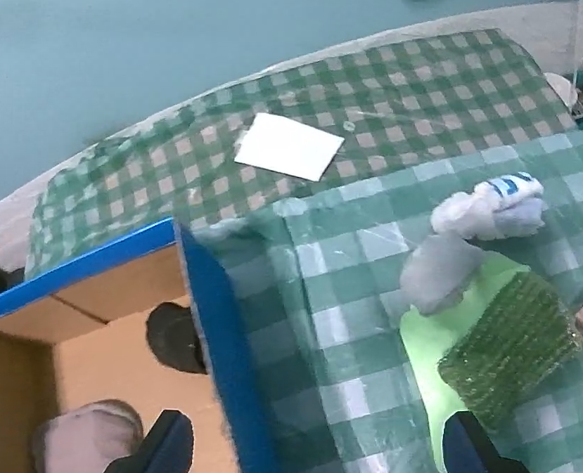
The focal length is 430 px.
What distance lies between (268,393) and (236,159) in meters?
0.61

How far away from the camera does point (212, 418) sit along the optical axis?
0.32 meters

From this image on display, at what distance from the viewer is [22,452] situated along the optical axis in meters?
0.29

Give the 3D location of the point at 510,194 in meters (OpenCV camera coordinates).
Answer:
(0.169, -0.038, 0.305)

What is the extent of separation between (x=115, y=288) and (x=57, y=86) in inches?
24.31

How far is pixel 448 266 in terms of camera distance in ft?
0.98

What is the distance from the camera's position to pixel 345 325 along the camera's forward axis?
0.33 meters

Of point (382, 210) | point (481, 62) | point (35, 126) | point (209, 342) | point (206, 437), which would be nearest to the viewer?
point (209, 342)

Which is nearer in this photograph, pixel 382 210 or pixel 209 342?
pixel 209 342

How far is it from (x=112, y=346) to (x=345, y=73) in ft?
2.38

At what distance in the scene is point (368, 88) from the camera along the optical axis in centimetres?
85.5

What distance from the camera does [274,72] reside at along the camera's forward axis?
87.8cm

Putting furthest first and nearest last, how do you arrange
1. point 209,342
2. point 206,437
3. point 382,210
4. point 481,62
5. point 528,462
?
point 481,62 → point 382,210 → point 206,437 → point 528,462 → point 209,342

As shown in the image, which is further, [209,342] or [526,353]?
[526,353]

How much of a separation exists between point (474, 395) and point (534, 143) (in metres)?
0.26

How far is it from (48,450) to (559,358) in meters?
0.43

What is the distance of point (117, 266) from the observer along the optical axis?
292mm

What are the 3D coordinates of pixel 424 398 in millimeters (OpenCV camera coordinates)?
(99, 118, 293)

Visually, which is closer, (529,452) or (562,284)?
(529,452)

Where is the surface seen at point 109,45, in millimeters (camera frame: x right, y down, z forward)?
(-336, -365, 696)

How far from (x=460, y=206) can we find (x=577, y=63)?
118.3cm

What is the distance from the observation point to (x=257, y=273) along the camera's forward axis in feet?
1.19

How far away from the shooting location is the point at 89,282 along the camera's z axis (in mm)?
299
